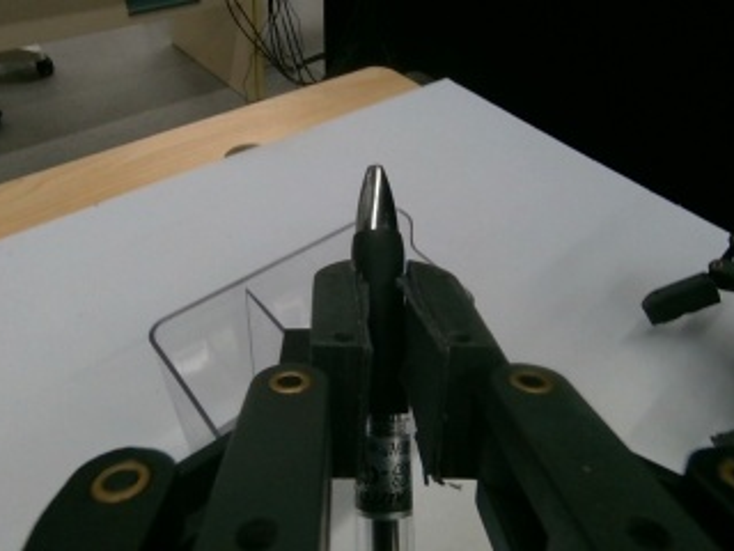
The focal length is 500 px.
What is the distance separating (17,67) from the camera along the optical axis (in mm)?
1639

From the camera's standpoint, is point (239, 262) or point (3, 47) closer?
point (239, 262)

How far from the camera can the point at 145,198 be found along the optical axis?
1.218 feet

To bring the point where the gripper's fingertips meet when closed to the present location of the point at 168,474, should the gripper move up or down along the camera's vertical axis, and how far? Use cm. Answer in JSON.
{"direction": "down", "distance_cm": 1.7}

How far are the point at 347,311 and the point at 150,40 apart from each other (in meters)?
2.21

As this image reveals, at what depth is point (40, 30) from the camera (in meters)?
1.13

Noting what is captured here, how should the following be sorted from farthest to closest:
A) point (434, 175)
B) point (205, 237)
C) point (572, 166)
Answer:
point (572, 166), point (434, 175), point (205, 237)

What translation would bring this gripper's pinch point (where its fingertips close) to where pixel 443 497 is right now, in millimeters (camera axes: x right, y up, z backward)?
(36, -104, -138)

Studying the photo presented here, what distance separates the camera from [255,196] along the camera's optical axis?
1.279ft

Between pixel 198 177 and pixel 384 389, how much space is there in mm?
355

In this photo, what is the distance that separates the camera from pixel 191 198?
37.8cm

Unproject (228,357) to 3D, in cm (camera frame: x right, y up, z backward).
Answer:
(-6.6, -3.8, -23.0)

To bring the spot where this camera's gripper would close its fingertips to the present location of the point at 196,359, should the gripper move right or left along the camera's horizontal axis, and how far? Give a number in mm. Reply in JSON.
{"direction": "left", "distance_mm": 76}

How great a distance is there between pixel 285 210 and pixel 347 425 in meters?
0.32

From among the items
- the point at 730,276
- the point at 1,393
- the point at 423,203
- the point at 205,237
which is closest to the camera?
the point at 1,393

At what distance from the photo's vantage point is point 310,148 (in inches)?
17.61

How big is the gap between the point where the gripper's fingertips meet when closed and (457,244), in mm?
280

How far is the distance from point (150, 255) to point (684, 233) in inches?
16.50

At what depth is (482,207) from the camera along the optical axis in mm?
418

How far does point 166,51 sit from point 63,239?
1.81 metres

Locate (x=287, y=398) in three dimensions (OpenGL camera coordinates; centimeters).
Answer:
(-1.1, -1.6, -6.6)

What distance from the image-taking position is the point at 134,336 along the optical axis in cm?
28.9

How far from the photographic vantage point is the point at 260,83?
64.31 inches

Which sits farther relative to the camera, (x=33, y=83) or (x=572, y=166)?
(x=33, y=83)

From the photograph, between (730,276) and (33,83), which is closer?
(730,276)

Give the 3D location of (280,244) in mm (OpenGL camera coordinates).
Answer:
(-63, 23, -360)

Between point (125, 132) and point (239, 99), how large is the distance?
397mm
